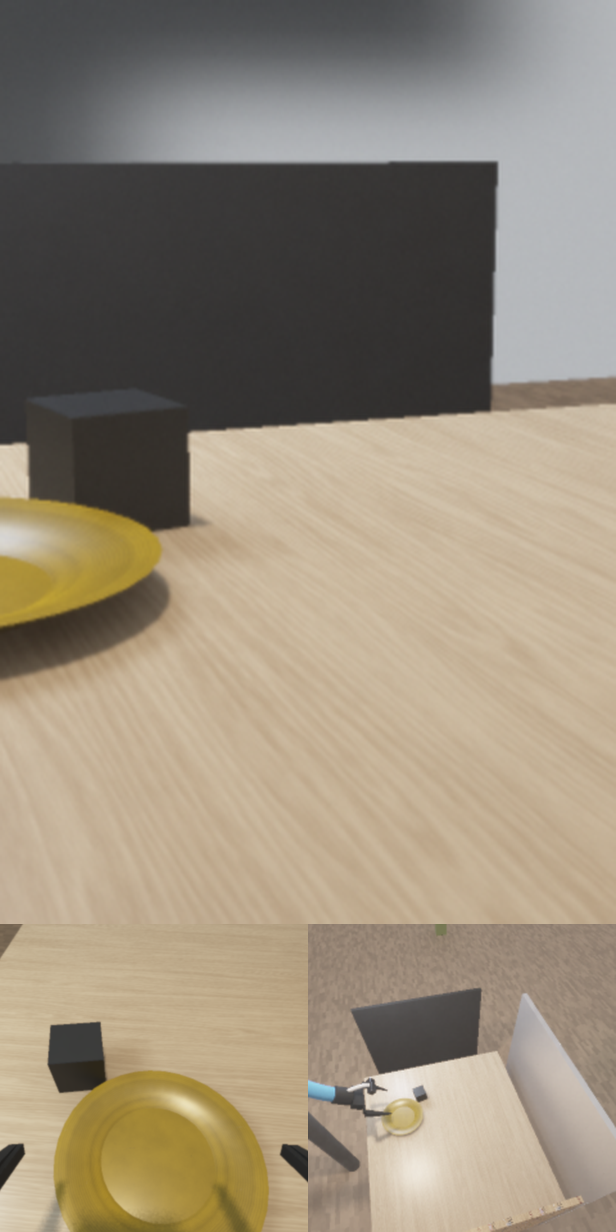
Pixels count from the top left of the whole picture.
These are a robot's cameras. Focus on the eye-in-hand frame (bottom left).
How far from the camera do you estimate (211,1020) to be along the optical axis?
33.0 centimetres

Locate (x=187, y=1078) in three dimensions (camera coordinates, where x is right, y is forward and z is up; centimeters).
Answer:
(3.3, 25.1, -0.1)

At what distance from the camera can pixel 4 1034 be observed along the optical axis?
27.5 centimetres

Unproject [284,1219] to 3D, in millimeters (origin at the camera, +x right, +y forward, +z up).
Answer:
(102, 202, -114)

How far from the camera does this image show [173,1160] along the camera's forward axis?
212 mm

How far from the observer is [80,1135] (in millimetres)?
204

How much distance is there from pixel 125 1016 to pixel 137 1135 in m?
0.170

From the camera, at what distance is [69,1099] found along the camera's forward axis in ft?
0.774

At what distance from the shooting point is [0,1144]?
201 millimetres

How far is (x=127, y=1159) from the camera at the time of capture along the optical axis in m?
0.206

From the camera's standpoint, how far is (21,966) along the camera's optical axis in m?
0.358

